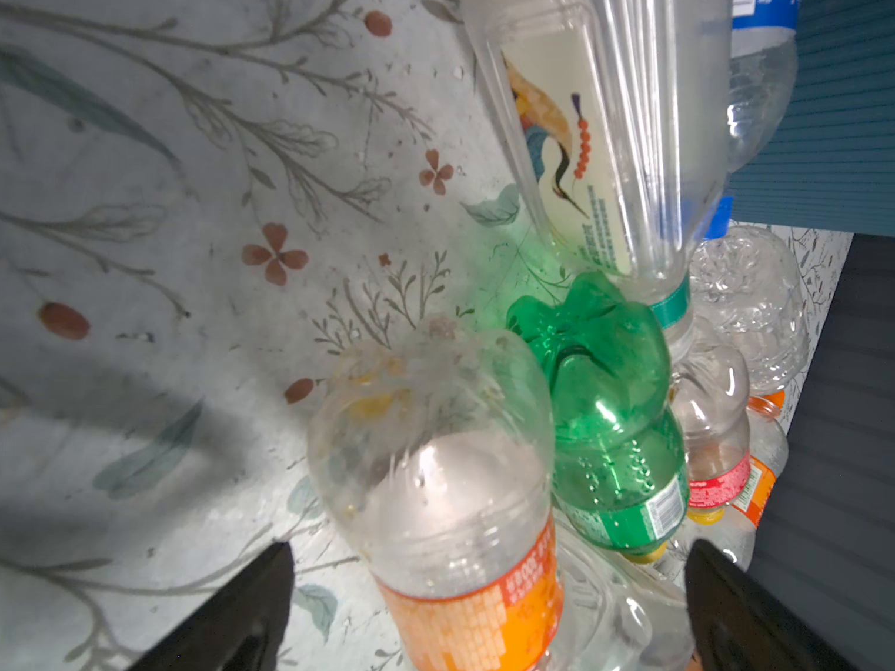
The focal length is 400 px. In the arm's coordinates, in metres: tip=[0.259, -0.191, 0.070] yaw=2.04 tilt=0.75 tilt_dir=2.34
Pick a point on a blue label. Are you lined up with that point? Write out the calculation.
Blue label: at (771, 10)
Going straight down, the gripper lands at: (484, 567)
Gap right in the image: about 0.128 m
Gap up in the image: about 0.139 m
Image right, in the arm's axes = (cos(yaw), sin(yaw)) = (cos(2.04), sin(2.04)) = (-0.452, 0.892)
Image up, in the arm's axes = (-sin(yaw), cos(yaw)) = (-0.892, -0.452)
Move = gap right * image right + gap up * image up = 0.128 * (-0.452, 0.892) + 0.139 * (-0.892, -0.452) = (-0.182, 0.051) m
Goal = tip + move = (0.259, -0.191) + (-0.182, 0.051) = (0.077, -0.140) m
Length of the move = sqrt((-0.182)^2 + 0.051^2) = 0.189 m
Lined up (within 0.02 m)? 0.189 >= 0.02, so no
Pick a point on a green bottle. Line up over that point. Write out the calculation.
Green bottle: at (594, 339)
Going straight down, the gripper lands at: (484, 567)
Gap right in the image: about 0.056 m
Gap up in the image: about 0.040 m
Image right, in the arm's axes = (cos(yaw), sin(yaw)) = (cos(2.04), sin(2.04)) = (-0.452, 0.892)
Image up, in the arm's axes = (-sin(yaw), cos(yaw)) = (-0.892, -0.452)
Move = gap right * image right + gap up * image up = 0.056 * (-0.452, 0.892) + 0.040 * (-0.892, -0.452) = (-0.061, 0.032) m
Goal = tip + move = (0.259, -0.191) + (-0.061, 0.032) = (0.198, -0.159) m
Length of the move = sqrt((-0.061)^2 + 0.032^2) = 0.069 m
Lined up before the move (within 0.02 m)? 0.069 >= 0.02, so no
